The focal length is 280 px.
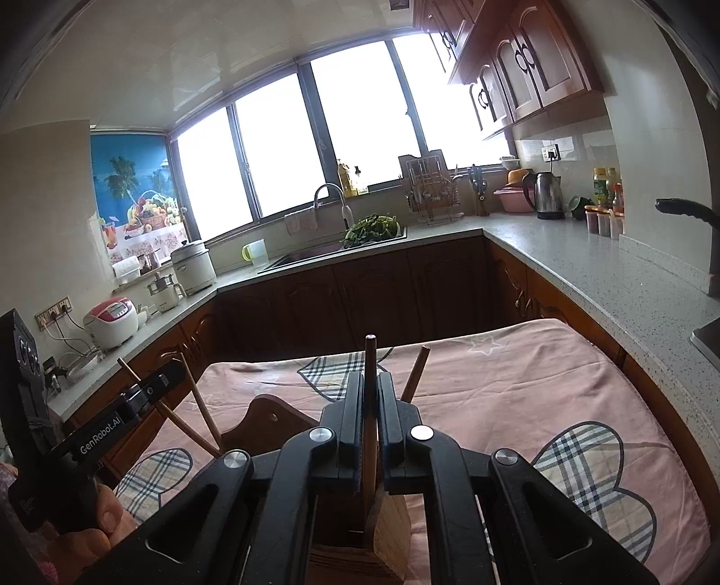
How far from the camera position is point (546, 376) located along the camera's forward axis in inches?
13.00

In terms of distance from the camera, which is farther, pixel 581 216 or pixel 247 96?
pixel 247 96

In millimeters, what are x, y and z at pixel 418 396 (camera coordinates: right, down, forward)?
(76, 128, 385)

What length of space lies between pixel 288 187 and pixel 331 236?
58.4cm

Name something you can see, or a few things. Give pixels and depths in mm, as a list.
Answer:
- holder [387,527]: 130 mm

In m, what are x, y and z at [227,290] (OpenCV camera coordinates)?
(-0.779, -0.101, 1.417)

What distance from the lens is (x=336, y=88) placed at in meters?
1.537

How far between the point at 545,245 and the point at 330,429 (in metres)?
0.865

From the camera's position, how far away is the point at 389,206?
1.643 m

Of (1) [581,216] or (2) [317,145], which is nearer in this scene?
(1) [581,216]

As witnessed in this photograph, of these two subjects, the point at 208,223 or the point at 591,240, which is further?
the point at 208,223

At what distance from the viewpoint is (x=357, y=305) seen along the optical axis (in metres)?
1.352

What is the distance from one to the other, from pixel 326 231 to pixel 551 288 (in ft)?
4.761

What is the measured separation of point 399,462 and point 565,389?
34.5cm

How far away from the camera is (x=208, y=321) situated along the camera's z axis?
1328 mm

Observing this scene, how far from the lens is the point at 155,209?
5.370 ft

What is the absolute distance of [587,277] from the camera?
44.7 centimetres

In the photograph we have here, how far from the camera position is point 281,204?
6.404ft
